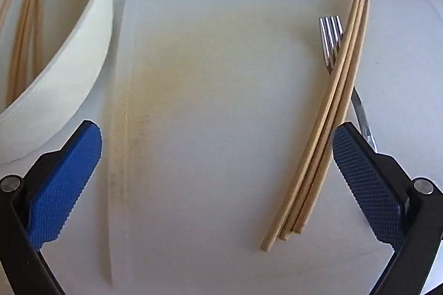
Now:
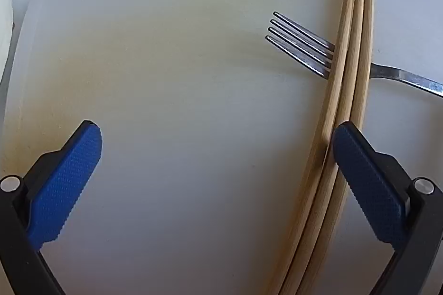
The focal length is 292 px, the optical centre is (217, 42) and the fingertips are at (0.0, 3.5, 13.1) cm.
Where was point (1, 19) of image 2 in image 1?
[107, 8]
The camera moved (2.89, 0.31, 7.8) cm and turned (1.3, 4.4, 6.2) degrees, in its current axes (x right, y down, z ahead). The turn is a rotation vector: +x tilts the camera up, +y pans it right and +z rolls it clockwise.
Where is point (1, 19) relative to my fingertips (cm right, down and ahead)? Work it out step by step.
Same point in image 1: (107, 8)
Lens distortion: too large to triangulate
Depth ≈ 15.1 cm
Right of the camera ≈ -14.0 cm
Down from the camera ≈ -1.5 cm
From the fingertips = (right, down, depth) − fingertips = (-14.0, -1.5, 15.1) − (0.0, 3.5, 13.1) = (-14.0, -5.0, 2.0) cm
Is that point where the fingertips would close? no
